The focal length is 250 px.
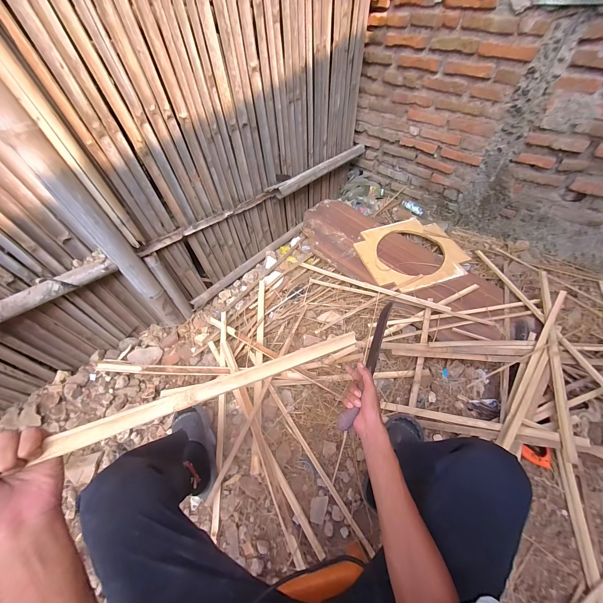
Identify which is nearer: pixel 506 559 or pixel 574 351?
pixel 506 559

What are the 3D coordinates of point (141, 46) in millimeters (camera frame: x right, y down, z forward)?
(-425, -677, 677)

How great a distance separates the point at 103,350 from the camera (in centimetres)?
103.2

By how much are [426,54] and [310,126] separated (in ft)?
1.97

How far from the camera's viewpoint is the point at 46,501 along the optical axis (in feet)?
0.92

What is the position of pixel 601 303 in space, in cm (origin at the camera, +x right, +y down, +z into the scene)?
(132.9, 0.8, 112.8)

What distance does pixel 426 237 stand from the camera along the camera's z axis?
1354mm

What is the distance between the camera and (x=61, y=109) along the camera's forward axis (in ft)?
2.06

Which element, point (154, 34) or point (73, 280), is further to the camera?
point (73, 280)

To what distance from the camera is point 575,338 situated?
1.01 m

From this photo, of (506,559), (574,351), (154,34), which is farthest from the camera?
(574,351)

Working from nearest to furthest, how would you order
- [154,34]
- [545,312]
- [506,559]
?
1. [506,559]
2. [154,34]
3. [545,312]

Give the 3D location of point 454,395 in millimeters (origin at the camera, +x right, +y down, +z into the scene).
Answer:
(574, 353, 959)

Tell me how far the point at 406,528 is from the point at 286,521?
51.1 cm

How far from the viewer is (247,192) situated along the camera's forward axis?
1.14 metres

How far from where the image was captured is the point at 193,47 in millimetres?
753

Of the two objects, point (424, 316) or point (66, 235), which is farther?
point (424, 316)

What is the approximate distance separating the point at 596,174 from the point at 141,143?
1735mm

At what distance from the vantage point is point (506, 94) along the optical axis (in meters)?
1.05

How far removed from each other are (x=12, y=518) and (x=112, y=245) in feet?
2.43

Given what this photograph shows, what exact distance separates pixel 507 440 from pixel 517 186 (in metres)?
1.14

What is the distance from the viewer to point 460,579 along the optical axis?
40.5 centimetres

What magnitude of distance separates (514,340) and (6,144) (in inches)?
62.98
